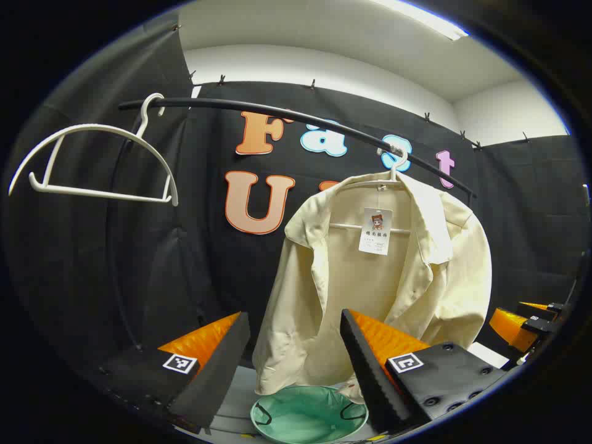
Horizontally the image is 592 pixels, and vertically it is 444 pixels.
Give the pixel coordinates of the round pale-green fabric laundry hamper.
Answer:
(308, 414)

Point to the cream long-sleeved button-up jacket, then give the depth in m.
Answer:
(382, 290), 0.305 m

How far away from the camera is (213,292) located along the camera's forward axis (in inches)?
37.40

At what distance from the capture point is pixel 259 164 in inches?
35.14

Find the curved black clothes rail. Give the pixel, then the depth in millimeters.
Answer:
[295, 117], 265 millimeters

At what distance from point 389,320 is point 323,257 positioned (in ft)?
0.539

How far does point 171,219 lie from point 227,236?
0.947ft

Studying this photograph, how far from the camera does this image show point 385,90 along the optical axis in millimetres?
923

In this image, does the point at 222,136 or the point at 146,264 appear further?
the point at 222,136

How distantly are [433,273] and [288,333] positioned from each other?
28.8 centimetres

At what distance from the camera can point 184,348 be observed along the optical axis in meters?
0.072

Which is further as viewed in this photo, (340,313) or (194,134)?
(194,134)

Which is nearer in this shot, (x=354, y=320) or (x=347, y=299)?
(x=354, y=320)

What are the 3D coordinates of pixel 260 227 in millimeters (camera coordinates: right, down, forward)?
(-162, 27, 887)

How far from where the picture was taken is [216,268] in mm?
907

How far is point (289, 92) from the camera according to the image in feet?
3.033

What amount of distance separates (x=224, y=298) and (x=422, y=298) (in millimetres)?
939

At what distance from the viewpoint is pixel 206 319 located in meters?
0.922

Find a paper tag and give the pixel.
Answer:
[377,232]

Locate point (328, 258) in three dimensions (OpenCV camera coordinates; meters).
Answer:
(0.060, 0.077, 0.357)

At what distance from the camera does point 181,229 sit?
0.837 meters

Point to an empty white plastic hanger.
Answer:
(98, 163)
